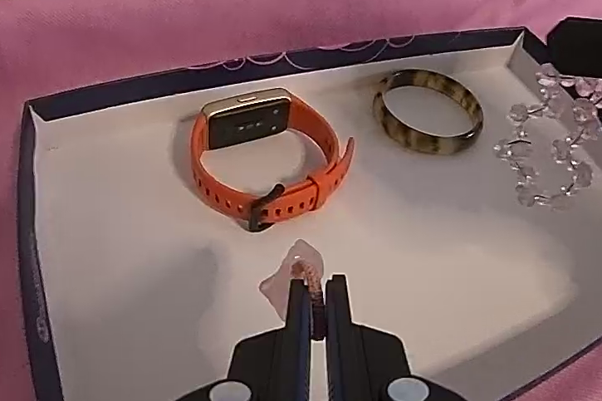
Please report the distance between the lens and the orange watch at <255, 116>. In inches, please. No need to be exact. 9 in.
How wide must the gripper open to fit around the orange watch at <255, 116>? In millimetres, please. 67 mm.
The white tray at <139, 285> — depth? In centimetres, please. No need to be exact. 18 cm.
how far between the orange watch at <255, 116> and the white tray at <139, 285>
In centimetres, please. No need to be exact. 9 cm.
